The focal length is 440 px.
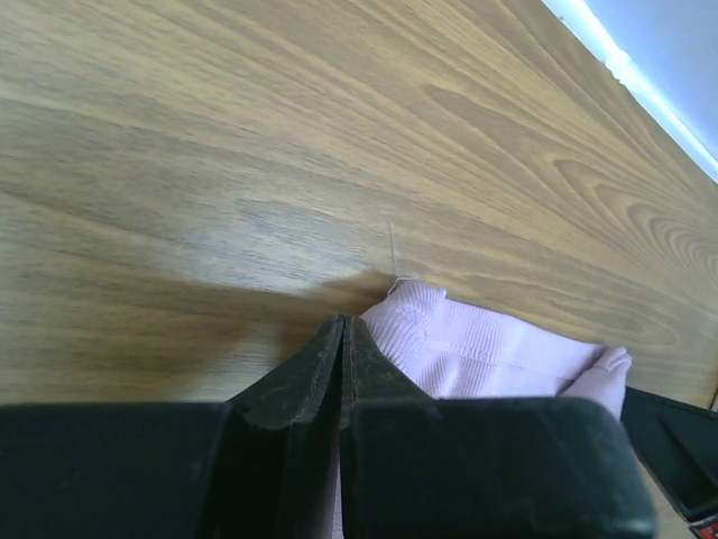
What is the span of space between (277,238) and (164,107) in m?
0.052

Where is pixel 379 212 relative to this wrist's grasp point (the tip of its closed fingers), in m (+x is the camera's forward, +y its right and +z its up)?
(0.025, 0.013, 0.041)

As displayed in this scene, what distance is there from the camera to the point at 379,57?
164 mm

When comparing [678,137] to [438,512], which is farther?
[678,137]

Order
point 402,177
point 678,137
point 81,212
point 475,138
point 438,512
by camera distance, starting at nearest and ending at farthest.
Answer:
point 438,512 < point 81,212 < point 402,177 < point 475,138 < point 678,137

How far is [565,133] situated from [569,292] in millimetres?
92

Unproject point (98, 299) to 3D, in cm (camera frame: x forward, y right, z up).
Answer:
(12.3, -7.5, -0.7)

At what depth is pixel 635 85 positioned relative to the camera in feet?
0.915

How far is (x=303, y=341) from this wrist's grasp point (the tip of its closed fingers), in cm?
2.3

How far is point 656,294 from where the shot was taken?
33.1cm

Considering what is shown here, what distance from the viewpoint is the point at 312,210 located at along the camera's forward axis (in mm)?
158

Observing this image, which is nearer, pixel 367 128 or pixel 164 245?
pixel 164 245

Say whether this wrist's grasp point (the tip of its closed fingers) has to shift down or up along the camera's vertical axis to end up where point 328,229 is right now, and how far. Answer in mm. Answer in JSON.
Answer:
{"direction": "up", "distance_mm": 33}

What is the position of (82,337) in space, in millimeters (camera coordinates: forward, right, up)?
(123, -79, -17)

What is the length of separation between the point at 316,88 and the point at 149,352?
10.3cm

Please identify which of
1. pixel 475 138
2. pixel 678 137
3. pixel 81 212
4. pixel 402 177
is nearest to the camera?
pixel 81 212

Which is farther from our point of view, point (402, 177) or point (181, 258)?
point (402, 177)

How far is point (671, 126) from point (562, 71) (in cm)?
14.1

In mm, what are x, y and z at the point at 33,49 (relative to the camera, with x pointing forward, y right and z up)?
(108, -81, 56)

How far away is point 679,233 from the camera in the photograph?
1.111 ft

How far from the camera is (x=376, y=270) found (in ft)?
0.582

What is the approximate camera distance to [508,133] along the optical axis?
21.0 cm

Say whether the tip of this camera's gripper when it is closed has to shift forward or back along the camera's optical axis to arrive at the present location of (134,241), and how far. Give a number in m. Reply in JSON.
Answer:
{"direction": "back", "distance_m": 0.023}

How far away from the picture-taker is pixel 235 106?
5.40 inches

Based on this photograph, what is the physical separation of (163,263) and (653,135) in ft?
1.041

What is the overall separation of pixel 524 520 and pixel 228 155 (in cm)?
13.3

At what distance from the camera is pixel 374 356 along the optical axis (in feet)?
0.335
